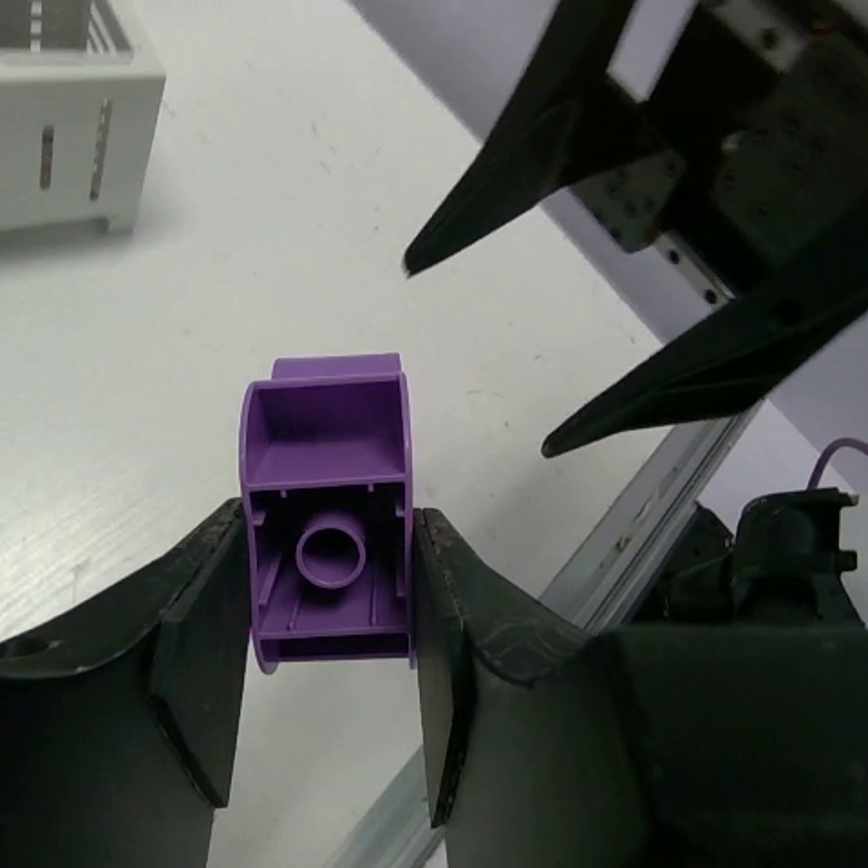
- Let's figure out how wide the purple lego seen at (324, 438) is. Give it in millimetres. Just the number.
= 31
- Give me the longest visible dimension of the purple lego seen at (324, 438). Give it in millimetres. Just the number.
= 64
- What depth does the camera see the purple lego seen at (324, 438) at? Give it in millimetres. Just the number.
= 152
